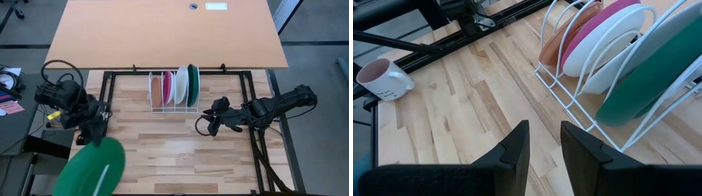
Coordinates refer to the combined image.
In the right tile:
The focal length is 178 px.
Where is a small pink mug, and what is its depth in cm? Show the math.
Location: (383, 79)
Opposite edges: (374, 94), (397, 66)
Size in the image = √((397 - 374)² + (94 - 66)²) = 36 px
True size ≈ 10.1 cm
Depth = focal length × true size / size in the image = 178 × 10.1 / 36 = 49.9 cm
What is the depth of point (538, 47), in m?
0.56
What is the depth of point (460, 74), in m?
0.55
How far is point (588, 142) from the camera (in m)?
0.08
